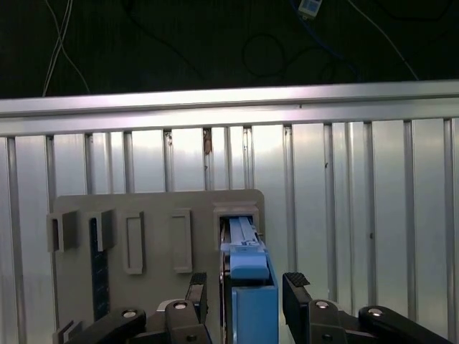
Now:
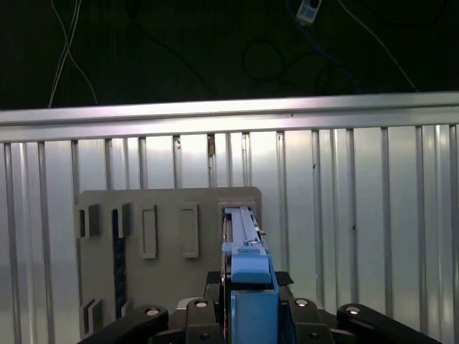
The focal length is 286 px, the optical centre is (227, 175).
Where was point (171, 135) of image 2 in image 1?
[161, 129]
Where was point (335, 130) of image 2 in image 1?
[350, 124]
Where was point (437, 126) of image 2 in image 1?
out of view
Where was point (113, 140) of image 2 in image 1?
[94, 135]
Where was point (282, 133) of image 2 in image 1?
[289, 127]
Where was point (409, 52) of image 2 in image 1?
[415, 46]
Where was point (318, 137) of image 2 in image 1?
[331, 131]
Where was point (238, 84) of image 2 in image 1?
[238, 80]
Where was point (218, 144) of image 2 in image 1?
[215, 140]
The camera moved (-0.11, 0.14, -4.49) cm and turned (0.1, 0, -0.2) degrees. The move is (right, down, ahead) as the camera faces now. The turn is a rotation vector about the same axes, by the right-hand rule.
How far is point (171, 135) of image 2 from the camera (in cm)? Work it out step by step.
Same point in image 1: (161, 129)
Lens distortion: small
Corrected for the turn = (161, 129) rotated by (-0.1, 0, 0.2) degrees = (161, 129)
Disparity in x = 161 - 171 = -10 px
Pixels from centre = 161 - 227 = -66 px
Depth = (focal length · move right - pixels from centre · move ahead) / disparity = (286 · (-0.11) - (-66) · (-4.49)) / (-10) = (-31.46 - 296.34) / (-10) = -327.8 / (-10) = 32.8 cm
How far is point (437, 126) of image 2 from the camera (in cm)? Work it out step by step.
Same point in image 1: out of view, so can't triangulate
Depth ≈ 32.5 cm
